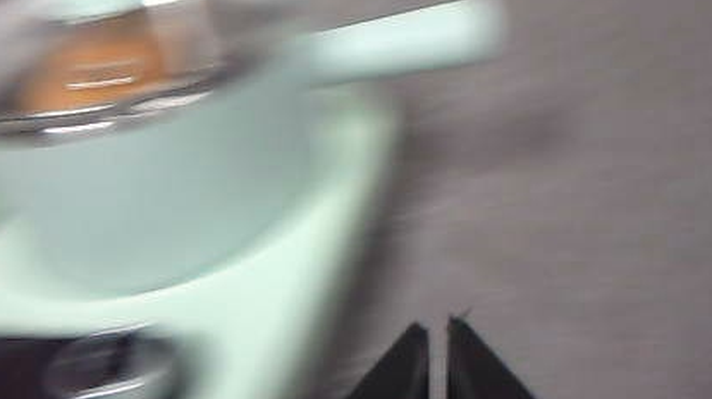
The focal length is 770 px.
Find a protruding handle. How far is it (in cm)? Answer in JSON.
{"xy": [448, 35], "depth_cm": 35.8}
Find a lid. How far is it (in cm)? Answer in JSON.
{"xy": [128, 40], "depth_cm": 33.7}
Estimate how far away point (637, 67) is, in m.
0.528
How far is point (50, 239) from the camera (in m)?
0.318
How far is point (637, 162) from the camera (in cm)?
44.6
